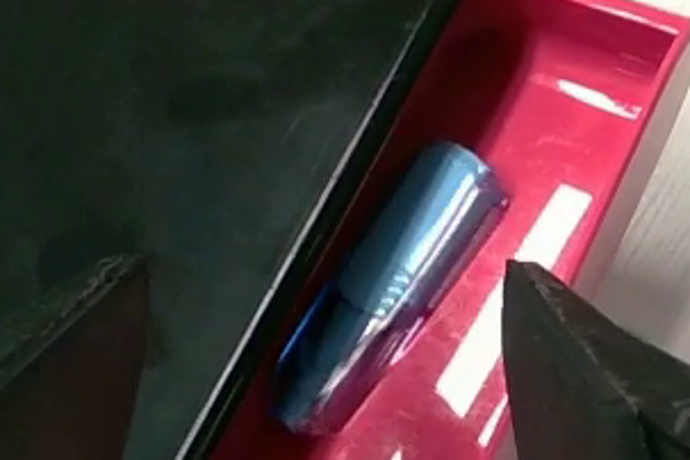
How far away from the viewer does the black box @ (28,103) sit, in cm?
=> Close to 22.3 centimetres.
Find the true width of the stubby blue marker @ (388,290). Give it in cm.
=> Maybe 2.5 centimetres.
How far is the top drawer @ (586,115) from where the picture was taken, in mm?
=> 234 millimetres or so.
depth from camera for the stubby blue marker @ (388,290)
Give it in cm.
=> 22.5 centimetres or so.
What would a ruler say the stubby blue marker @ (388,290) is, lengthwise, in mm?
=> I make the stubby blue marker @ (388,290) about 84 millimetres.
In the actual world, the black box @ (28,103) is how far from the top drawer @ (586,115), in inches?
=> Somewhere around 5.6 inches.
